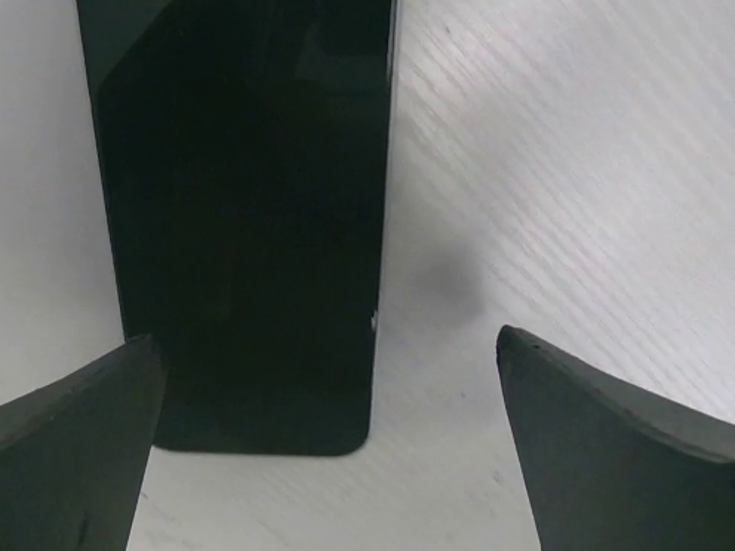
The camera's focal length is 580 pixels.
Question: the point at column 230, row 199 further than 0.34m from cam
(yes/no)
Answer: no

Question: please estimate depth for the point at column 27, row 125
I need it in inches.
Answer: Around 5.7in.

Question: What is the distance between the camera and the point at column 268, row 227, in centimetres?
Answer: About 15.3cm from the camera.

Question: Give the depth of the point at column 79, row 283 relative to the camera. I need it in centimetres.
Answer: Depth: 16.2cm.

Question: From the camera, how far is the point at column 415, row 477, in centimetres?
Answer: It's 19.4cm away.

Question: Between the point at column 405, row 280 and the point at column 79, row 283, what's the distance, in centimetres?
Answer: About 9.4cm apart.

